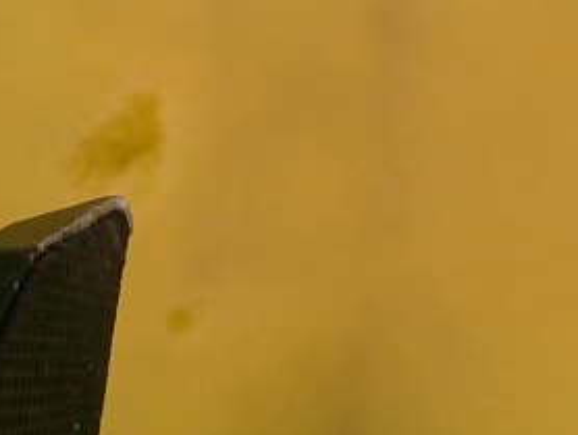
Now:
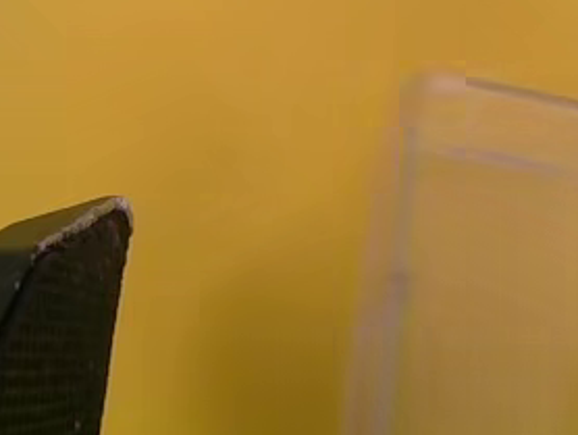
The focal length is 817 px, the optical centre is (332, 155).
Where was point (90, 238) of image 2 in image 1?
on the gripper
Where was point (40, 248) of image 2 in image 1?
on the gripper
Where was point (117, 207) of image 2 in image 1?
on the gripper
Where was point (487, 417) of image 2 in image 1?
out of view
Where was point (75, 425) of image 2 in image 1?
on the gripper
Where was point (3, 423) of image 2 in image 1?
on the gripper
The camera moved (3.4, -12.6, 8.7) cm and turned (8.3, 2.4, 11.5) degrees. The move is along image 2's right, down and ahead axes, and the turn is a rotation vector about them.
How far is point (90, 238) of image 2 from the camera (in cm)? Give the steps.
Match in image 1: it moves with the camera, so can't triangulate
Estimated depth ≈ 8.7 cm
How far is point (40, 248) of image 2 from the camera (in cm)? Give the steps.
Match in image 1: it moves with the camera, so can't triangulate
Estimated depth ≈ 7.4 cm
